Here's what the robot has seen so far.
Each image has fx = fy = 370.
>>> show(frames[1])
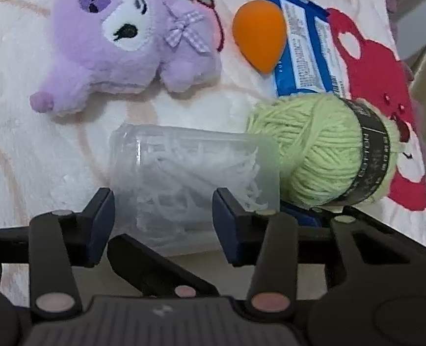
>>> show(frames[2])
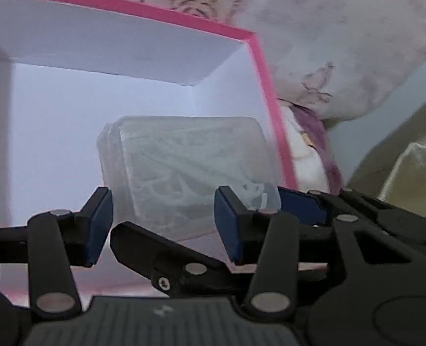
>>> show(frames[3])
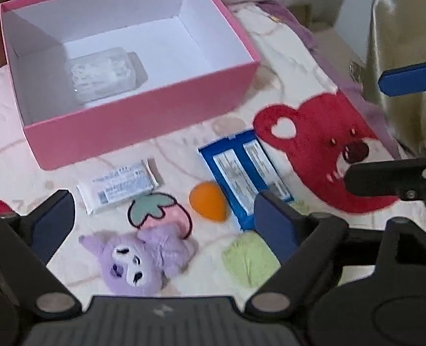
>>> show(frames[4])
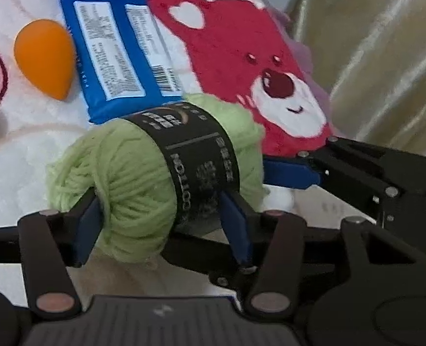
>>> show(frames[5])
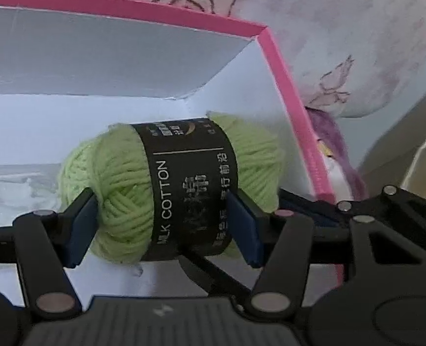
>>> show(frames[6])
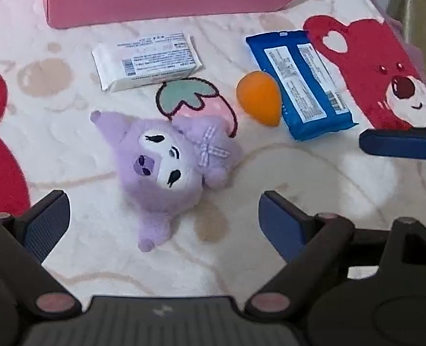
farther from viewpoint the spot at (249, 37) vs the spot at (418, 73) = The spot at (418, 73).
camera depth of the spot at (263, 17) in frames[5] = 0.25 m.
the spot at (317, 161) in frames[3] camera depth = 0.51 m.
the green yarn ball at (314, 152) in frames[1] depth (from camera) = 0.19 m.
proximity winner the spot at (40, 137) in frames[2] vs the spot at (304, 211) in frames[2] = The spot at (304, 211) in frames[2].
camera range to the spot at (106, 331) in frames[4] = 0.05 m.
